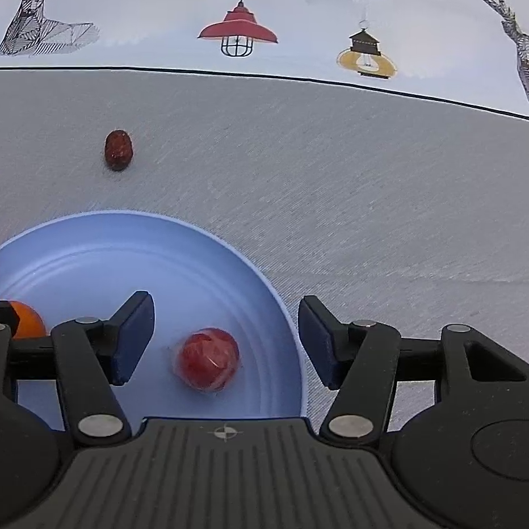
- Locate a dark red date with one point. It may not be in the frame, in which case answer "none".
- (118, 150)
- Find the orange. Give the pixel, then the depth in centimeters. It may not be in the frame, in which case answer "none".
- (29, 322), 20 cm
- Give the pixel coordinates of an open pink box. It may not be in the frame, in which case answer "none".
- none
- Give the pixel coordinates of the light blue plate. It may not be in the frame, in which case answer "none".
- (117, 254)
